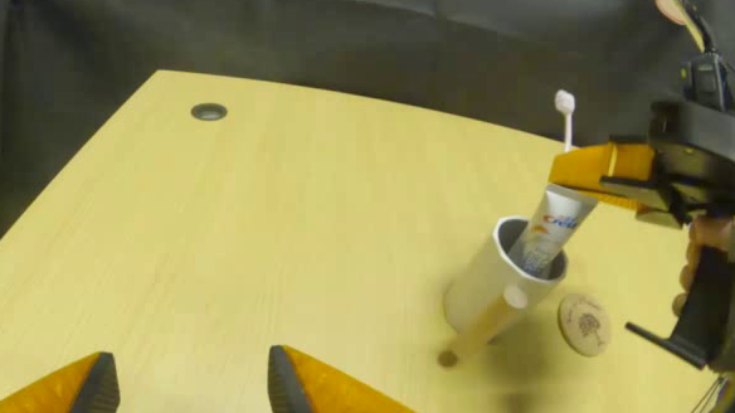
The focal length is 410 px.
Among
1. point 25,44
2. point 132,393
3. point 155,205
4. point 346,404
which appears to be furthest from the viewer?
point 25,44

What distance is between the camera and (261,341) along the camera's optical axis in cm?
33.6

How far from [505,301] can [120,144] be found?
21.19 inches

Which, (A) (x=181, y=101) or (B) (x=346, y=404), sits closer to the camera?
(B) (x=346, y=404)

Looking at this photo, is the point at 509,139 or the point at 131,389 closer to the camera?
the point at 131,389

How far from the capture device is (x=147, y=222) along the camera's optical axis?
39.7 cm

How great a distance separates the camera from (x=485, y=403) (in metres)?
0.354

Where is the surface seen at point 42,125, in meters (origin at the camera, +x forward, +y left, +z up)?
(0.735, 0.797, 0.238)

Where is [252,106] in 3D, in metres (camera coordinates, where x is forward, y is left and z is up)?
(0.660, 0.195, 0.200)

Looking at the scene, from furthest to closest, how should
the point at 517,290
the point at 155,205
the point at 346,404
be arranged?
the point at 155,205 > the point at 517,290 > the point at 346,404

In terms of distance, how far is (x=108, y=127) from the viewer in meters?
0.511

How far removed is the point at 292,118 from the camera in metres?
0.653

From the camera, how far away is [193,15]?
0.638 meters

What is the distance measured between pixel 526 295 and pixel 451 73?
57.1cm

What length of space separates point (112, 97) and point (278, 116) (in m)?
0.440

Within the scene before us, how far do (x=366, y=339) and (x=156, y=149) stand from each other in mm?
407

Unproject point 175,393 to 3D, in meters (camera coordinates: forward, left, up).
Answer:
(0.268, 0.139, -0.179)

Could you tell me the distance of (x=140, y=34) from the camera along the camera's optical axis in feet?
2.119

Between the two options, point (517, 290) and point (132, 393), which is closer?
point (132, 393)

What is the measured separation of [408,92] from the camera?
790 millimetres

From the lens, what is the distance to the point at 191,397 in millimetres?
271

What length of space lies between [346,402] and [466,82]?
0.771 metres

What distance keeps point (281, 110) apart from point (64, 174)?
1.263ft
